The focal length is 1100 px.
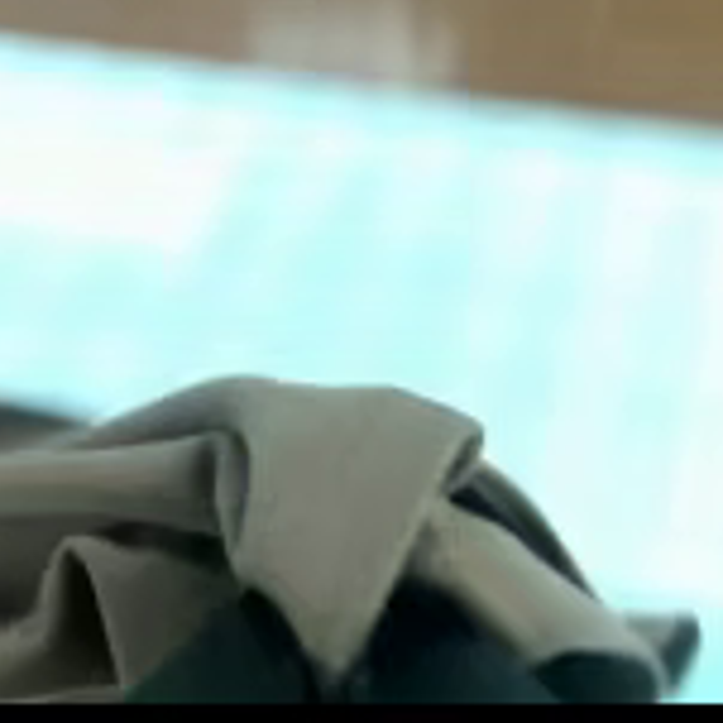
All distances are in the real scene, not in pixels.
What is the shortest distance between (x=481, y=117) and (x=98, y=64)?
29.9 centimetres

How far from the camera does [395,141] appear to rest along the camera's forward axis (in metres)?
0.79

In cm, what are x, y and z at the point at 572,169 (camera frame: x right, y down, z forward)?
(14.4, -13.1, 75.7)

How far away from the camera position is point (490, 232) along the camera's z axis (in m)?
0.74

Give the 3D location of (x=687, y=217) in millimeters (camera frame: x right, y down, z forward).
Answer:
(213, -94, 728)

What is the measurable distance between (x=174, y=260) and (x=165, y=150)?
0.10 m

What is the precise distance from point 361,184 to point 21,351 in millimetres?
259

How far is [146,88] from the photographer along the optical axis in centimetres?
82.4

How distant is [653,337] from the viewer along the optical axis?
689 millimetres

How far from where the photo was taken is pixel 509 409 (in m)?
0.67

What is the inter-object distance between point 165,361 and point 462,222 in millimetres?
220

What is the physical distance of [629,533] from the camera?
0.62m

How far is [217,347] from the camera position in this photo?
71.0cm

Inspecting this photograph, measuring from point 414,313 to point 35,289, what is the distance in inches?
10.25

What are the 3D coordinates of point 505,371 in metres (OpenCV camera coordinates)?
(0.089, 0.006, 0.688)

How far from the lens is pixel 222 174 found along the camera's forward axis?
0.78m

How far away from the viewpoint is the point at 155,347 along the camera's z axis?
71.3cm

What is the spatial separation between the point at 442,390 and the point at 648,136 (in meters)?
0.24
